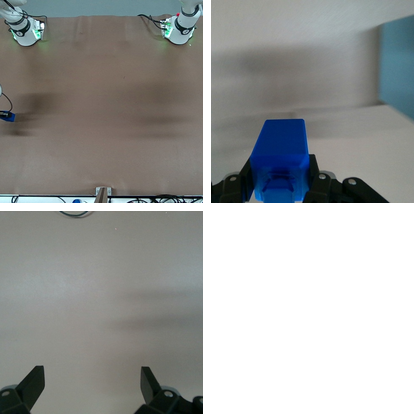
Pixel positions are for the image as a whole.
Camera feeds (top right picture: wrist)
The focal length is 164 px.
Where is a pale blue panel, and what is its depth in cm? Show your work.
Position in the image: (404, 68)
Edge pixels: (403, 18), (403, 113)
Apparent size = 113 - 18 = 95 px
Physical size ≈ 8.5 cm
Depth = focal length × physical size / apparent size = 164 × 8.5 / 95 = 14.7 cm
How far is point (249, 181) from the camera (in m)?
0.121
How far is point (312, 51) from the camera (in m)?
0.196
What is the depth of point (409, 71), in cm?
13.8
